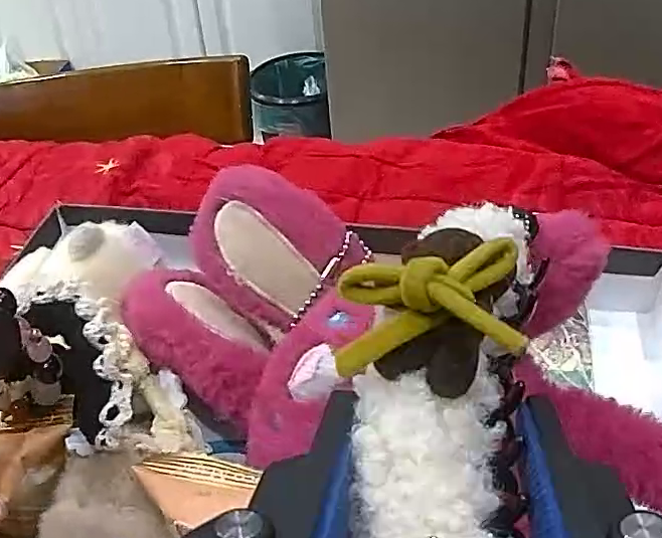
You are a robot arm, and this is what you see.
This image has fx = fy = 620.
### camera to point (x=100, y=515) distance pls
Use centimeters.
15.7

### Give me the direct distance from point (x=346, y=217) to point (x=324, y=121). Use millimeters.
1169

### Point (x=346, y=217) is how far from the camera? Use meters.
0.339

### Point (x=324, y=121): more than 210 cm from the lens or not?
No

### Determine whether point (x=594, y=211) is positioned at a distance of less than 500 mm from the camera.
Yes

